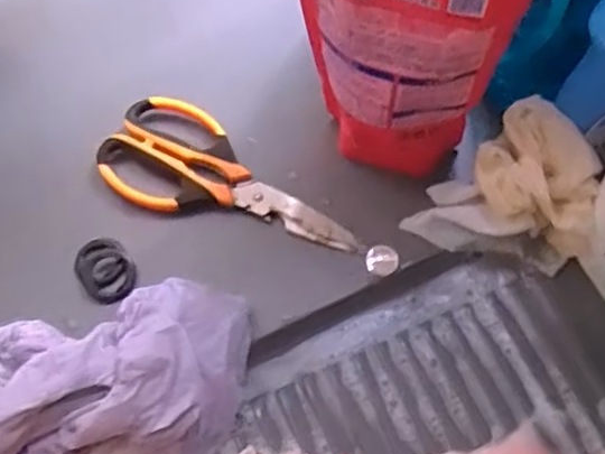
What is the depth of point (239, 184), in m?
0.50
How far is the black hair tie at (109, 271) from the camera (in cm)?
49.2
